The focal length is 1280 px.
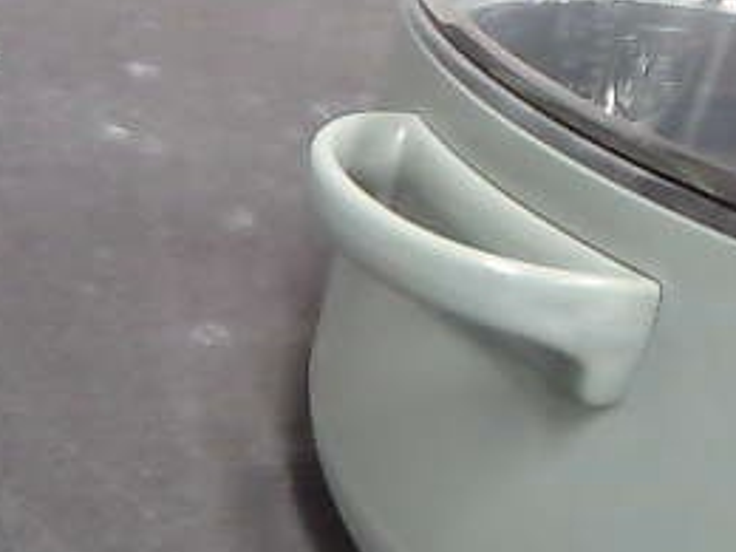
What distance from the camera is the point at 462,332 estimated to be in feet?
0.82

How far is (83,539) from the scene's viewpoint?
0.32m

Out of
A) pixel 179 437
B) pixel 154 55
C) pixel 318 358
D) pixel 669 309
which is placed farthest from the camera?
pixel 154 55

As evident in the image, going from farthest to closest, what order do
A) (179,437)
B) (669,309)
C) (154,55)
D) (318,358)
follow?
(154,55) → (179,437) → (318,358) → (669,309)

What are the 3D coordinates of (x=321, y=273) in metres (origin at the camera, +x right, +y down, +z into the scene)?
(-0.016, -0.001, 0.456)

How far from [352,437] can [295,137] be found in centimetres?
27.8

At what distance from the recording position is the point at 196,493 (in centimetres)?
33.9

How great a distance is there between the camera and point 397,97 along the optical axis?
0.27m

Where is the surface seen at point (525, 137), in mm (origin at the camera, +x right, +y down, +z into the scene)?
(28, -25, 233)

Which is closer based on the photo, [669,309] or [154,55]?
[669,309]

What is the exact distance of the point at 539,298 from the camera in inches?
8.54

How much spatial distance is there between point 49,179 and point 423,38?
0.25 meters

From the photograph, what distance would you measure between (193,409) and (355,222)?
15.8 cm

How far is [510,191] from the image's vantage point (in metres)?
0.24

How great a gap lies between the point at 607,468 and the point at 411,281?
0.05m

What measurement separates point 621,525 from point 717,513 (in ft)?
0.06

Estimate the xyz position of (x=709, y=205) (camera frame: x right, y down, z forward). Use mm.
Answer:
(55, -11, 208)

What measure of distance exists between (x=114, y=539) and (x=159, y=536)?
11mm

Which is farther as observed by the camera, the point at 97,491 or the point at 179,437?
the point at 179,437

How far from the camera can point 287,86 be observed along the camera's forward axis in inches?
23.68

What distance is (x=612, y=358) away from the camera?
0.724 feet

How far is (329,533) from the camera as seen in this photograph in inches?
13.14
